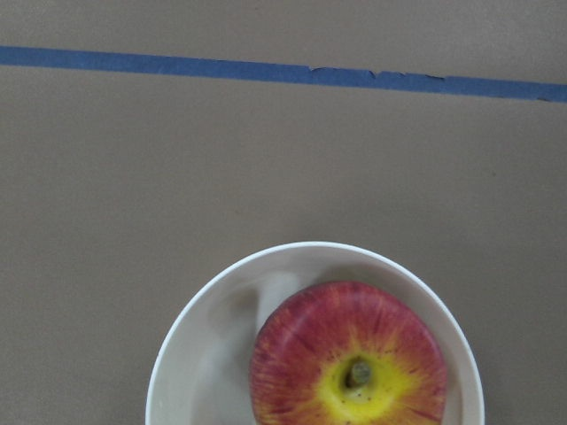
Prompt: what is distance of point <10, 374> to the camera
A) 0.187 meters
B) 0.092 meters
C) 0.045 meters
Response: A

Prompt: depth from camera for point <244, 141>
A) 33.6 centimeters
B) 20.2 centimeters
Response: B

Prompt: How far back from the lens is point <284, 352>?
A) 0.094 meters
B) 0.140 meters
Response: B

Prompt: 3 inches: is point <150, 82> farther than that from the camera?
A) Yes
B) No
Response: A

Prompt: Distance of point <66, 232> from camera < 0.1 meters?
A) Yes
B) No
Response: B

